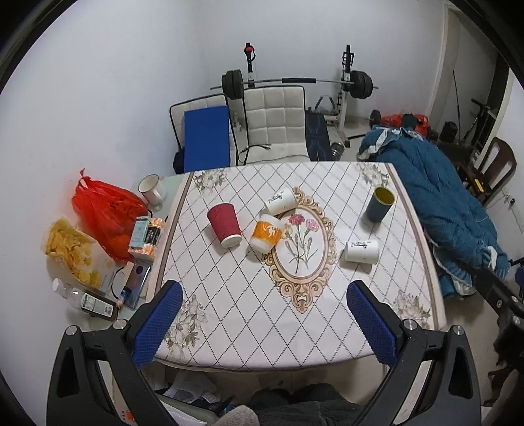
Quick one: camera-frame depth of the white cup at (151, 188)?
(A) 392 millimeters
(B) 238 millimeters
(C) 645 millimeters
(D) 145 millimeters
(C) 645 millimeters
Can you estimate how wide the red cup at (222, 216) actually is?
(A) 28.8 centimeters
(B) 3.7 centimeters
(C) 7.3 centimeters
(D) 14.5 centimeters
(C) 7.3 centimeters
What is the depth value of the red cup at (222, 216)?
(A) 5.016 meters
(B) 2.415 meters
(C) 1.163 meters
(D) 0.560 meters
(D) 0.560 meters
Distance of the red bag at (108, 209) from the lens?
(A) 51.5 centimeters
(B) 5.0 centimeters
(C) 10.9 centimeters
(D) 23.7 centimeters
(A) 51.5 centimeters
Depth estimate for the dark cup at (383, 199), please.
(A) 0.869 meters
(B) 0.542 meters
(B) 0.542 meters
